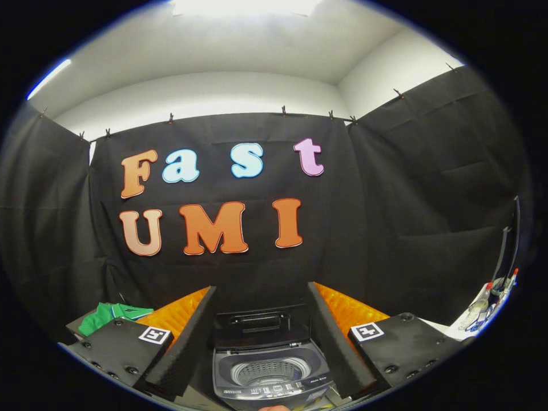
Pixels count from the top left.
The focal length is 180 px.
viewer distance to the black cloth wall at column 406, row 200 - 37.3 inches.
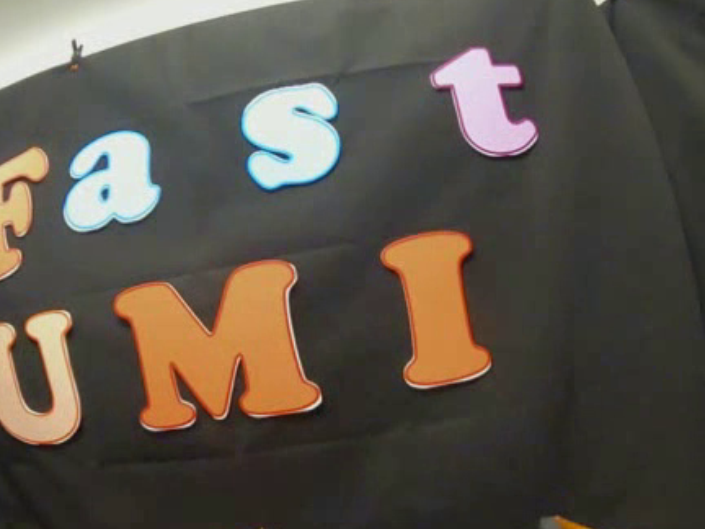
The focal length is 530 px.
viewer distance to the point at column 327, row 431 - 37.7 inches.
